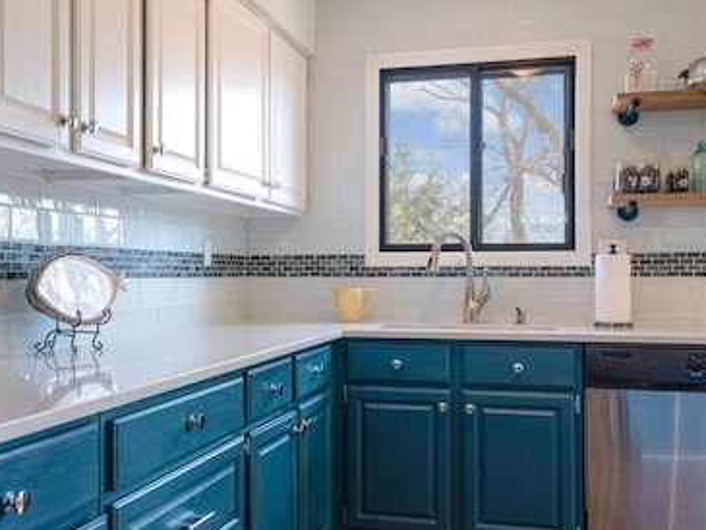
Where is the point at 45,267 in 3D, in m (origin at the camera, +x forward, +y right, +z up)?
(1.96, -0.80, -0.01)

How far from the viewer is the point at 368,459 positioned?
2948 millimetres

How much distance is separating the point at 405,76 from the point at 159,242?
1.49m

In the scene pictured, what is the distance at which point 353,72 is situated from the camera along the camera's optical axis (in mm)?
3636

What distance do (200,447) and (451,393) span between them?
1348mm

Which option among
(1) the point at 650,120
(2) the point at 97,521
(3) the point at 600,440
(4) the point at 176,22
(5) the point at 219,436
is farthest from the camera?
(1) the point at 650,120

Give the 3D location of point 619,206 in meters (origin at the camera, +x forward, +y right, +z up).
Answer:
(3.24, 1.10, 0.25)

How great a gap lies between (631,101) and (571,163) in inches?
15.0

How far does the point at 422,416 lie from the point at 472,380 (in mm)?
234

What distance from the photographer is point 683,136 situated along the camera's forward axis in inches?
130

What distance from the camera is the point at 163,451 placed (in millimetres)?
1570

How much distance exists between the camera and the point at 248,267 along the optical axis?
3.70 meters

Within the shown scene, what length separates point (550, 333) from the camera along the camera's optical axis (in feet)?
9.24

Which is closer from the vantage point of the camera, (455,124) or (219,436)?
(219,436)

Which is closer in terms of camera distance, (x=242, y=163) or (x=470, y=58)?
(x=242, y=163)

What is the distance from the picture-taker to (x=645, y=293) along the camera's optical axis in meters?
3.31

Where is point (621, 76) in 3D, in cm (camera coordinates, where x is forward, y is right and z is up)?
(335, 115, 81)

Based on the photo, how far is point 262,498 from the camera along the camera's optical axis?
2133 millimetres

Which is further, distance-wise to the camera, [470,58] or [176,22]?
[470,58]

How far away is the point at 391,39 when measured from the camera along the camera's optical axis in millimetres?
3594

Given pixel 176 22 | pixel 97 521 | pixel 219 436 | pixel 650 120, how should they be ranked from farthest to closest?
pixel 650 120 → pixel 176 22 → pixel 219 436 → pixel 97 521

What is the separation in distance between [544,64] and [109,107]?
2162mm

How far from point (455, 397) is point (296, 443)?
0.73m
